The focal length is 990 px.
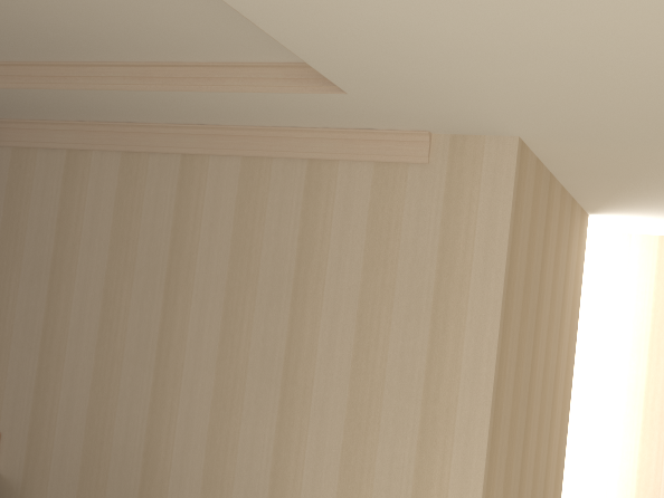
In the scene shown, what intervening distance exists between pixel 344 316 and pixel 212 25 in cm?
135

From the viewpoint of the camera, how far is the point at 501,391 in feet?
13.0

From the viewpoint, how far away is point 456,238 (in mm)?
3956

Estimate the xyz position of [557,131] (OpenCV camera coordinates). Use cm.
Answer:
(86, -45, 375)

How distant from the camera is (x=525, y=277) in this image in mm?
4214

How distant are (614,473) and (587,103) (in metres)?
3.38

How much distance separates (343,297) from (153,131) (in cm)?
121

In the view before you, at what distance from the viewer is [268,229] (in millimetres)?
4292

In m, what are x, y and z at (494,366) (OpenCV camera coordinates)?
(0.63, 0.46, 3.83)

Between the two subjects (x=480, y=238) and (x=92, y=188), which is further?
(x=92, y=188)

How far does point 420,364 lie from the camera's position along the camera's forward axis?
3.94m

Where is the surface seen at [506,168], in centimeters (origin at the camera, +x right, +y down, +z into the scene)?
(69, -32, 391)

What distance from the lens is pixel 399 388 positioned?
13.0 feet

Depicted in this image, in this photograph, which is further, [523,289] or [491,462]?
[523,289]

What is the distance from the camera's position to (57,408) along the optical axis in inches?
181

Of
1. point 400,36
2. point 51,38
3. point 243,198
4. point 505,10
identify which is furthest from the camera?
point 243,198

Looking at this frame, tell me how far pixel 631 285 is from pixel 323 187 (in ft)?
8.93

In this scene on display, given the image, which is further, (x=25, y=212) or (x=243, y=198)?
(x=25, y=212)

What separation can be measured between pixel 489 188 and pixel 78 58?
169 centimetres

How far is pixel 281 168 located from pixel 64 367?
1379 millimetres

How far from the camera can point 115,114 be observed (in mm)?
4452

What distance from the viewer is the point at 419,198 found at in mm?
4041

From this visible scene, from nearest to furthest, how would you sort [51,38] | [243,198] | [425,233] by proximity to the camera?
[51,38]
[425,233]
[243,198]
